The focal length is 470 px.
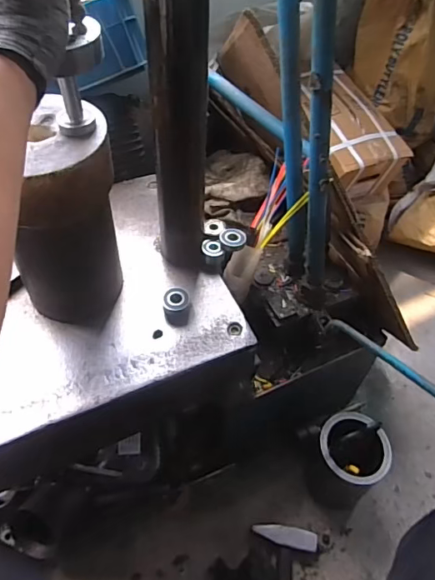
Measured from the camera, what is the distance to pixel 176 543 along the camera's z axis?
891 millimetres

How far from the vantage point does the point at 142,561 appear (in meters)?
0.877

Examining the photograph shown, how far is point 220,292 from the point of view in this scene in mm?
682

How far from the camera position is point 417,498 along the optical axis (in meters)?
0.973

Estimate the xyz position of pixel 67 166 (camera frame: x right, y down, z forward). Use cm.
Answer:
(-14.9, -12.3, 45.2)

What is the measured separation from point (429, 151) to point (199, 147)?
3.676 feet

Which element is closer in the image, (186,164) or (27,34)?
(27,34)

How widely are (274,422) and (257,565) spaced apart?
0.794 ft

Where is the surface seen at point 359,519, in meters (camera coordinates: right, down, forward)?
(0.269, 0.431, 0.946)

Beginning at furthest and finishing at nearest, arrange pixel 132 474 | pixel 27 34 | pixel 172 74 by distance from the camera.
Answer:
pixel 132 474, pixel 172 74, pixel 27 34

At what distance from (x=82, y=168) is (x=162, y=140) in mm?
117

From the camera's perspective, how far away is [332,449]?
33.21 inches

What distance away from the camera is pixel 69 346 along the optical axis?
24.57 inches

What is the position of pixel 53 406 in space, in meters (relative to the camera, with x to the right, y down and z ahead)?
(-0.196, 0.136, 0.572)

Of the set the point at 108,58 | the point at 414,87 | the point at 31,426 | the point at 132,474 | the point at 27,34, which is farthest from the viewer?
the point at 414,87

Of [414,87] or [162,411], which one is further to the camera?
[414,87]

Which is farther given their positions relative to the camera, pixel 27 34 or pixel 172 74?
pixel 172 74

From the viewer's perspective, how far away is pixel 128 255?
721mm

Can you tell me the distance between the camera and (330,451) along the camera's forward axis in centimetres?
83.7

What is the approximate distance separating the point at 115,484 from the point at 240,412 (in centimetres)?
26.9

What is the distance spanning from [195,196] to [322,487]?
2.160 feet

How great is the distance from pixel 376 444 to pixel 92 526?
1.717 ft

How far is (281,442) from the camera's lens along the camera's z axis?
0.972 metres
